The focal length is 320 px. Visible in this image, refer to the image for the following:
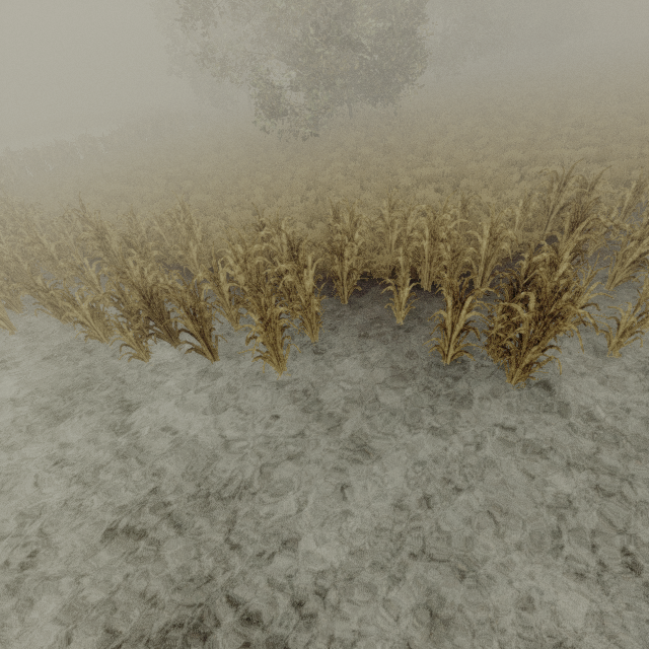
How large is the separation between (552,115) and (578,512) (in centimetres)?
2138

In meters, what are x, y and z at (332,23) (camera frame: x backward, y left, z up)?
(-14.12, -0.33, 13.09)

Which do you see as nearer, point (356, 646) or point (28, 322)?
point (356, 646)

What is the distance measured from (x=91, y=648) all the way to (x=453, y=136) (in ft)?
66.4

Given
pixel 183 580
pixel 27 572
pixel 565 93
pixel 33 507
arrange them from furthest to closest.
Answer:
pixel 565 93 > pixel 33 507 > pixel 27 572 > pixel 183 580

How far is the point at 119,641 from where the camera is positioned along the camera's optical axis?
11.7 feet

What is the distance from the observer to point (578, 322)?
5.71 meters

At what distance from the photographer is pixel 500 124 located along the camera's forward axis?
59.2 feet

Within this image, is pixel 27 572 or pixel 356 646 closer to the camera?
pixel 356 646

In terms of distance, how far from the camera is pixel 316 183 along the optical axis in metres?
13.1

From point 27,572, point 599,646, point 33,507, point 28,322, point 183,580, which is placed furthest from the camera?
point 28,322

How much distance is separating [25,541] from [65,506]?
0.53 meters

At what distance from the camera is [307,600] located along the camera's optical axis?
11.9ft

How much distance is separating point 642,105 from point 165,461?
25.6 metres

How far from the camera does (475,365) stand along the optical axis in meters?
5.79

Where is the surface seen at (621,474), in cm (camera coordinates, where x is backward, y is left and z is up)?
(-421, -385, -194)

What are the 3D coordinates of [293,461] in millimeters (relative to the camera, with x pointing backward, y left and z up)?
(-4855, 463, -2056)

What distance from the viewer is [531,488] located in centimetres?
421

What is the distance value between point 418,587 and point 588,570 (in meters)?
1.86

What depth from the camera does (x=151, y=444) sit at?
17.7ft

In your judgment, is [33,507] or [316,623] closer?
[316,623]

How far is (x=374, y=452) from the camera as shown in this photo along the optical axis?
4.81 metres
